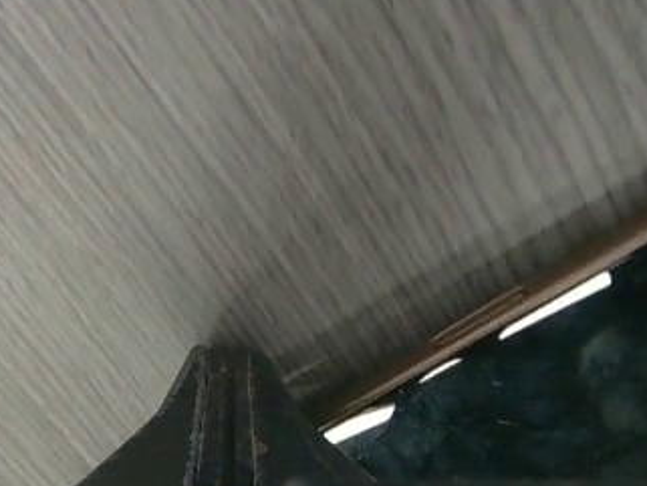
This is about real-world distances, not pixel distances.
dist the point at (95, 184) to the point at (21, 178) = 0.6 inches.
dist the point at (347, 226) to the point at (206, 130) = 1.1 inches.
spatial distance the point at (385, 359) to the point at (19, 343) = 2.9 inches.
